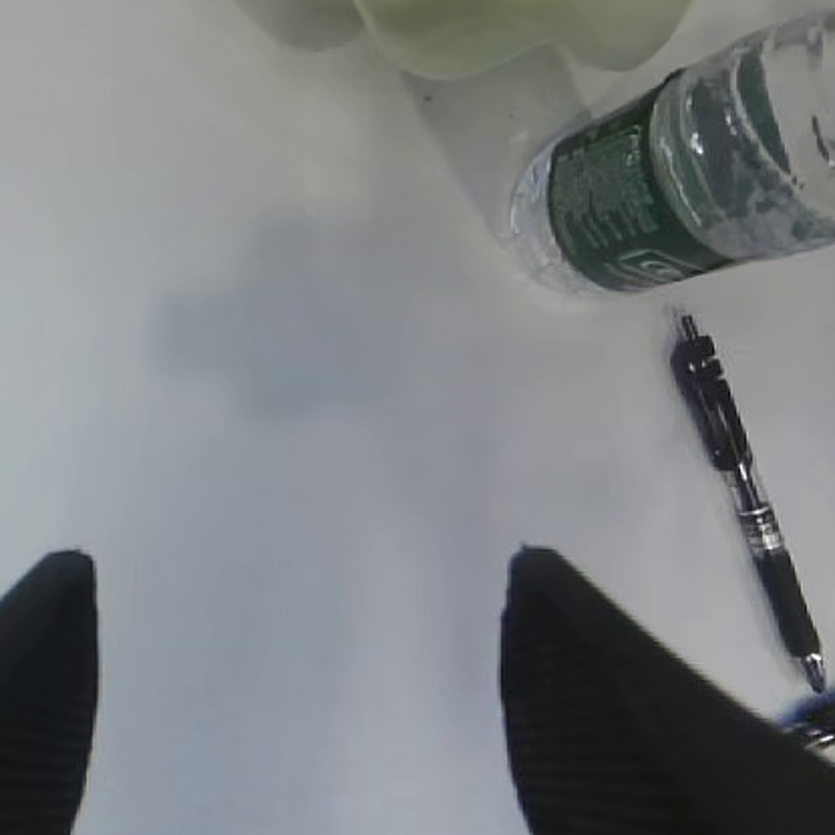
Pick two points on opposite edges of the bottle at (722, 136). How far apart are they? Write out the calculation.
Real size ≈ 5.6 cm
Opposite edges: (698, 65), (763, 258)
Apparent size = √((763 - 698)² + (258 - 65)²) = 204 px
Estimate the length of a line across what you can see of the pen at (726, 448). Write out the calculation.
Real size ≈ 14.5 cm
Opposite edges: (679, 319), (813, 688)
Apparent size = √((813 - 679)² + (688 - 319)²) = 393 px
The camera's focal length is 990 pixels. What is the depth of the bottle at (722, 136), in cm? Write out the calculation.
Depth = focal length · real size / apparent size = 990 · 5.6 / 204 = 27.2 cm
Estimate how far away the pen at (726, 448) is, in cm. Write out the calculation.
Depth = focal length · real size / apparent size = 990 · 14.5 / 393 = 36.5 cm
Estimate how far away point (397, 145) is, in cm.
34.3
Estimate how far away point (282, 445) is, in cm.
31.8
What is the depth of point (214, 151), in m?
0.32
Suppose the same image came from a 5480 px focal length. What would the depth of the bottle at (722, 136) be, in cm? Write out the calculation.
Depth = focal length · real size / apparent size = 5480 · 5.6 / 204 = 150.4 cm
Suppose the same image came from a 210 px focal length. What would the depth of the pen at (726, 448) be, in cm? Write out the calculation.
Depth = focal length · real size / apparent size = 210 · 14.5 / 393 = 7.7 cm
